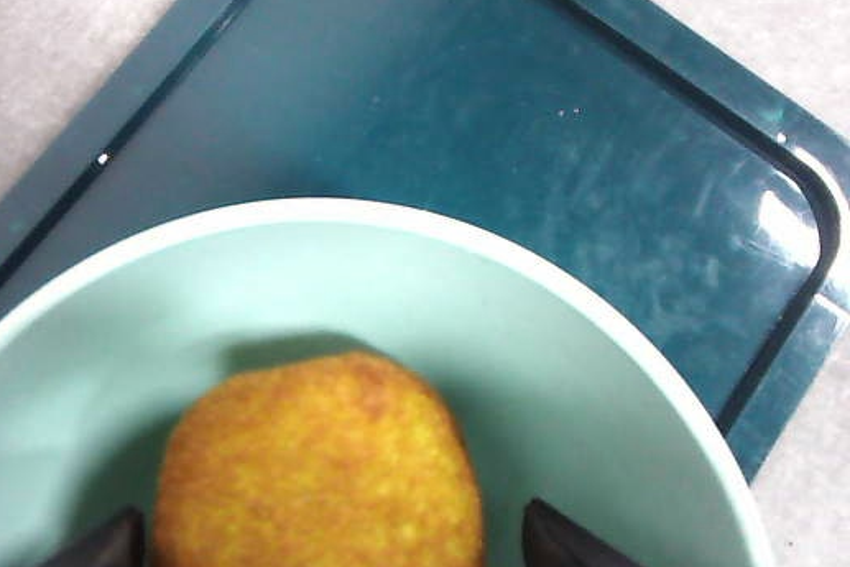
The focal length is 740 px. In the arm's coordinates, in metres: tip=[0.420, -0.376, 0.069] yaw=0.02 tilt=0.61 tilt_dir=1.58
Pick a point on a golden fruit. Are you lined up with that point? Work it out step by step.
Golden fruit: pixel (316, 551)
Where the gripper would land if it went straight down: (342, 525)
Offset right in the picture ≈ -0.004 m
Offset up in the picture ≈ -0.004 m
Picture right, in the arm's axes = (cos(yaw), sin(yaw)) = (cos(0.02), sin(0.02)) = (1.000, 0.020)
Picture up, in the arm's axes = (-sin(yaw), cos(yaw)) = (-0.020, 1.000)
Move = offset right × picture right + offset up × picture up = -0.004 × (1.000, 0.020) + (-0.004) × (-0.020, 1.000) = (-0.004, -0.004) m
Target = tip + move = (0.420, -0.376) + (-0.004, -0.004) = (0.416, -0.380) m
Length of the move = √((-0.004)² + (-0.004)²) = 0.006 m
Lined up (within 0.02 m)? 0.006 < 0.02, so yes
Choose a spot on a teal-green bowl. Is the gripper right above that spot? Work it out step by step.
Teal-green bowl: pixel (46, 378)
Where the gripper would land if it went straight down: (342, 525)
Offset right in the picture ≈ -0.045 m
Offset up in the picture ≈ 0.021 m
Picture right, in the arm's axes = (cos(yaw), sin(yaw)) = (cos(0.02), sin(0.02)) = (1.000, 0.020)
Picture up, in the arm's axes = (-sin(yaw), cos(yaw)) = (-0.020, 1.000)
Move = offset right × picture right + offset up × picture up = -0.045 × (1.000, 0.020) + 0.021 × (-0.020, 1.000) = (-0.045, 0.020) m
Target = tip + move = (0.420, -0.376) + (-0.045, 0.020) = (0.375, -0.356) m
Length of the move = √((-0.045)² + 0.020²) = 0.049 m
Lined up (within 0.02 m)? 0.049 ≥ 0.02, so no
